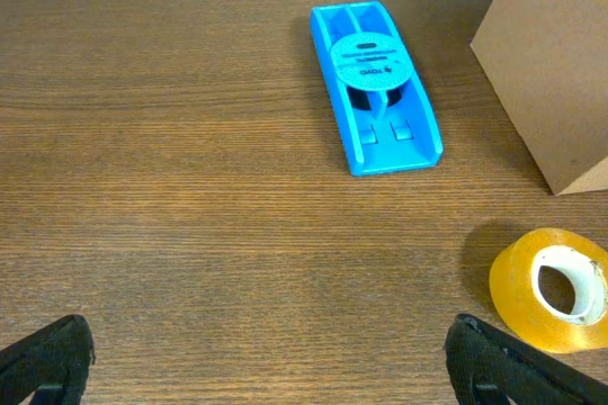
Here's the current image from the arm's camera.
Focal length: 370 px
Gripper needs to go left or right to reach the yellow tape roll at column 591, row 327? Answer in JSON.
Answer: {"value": "right"}
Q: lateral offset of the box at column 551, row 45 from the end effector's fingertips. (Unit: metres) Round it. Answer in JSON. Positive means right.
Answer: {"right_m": 0.15}
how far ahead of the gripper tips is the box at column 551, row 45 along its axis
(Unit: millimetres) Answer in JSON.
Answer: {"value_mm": 144}
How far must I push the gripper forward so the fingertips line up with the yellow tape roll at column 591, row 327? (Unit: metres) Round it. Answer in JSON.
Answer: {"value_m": 0.05}
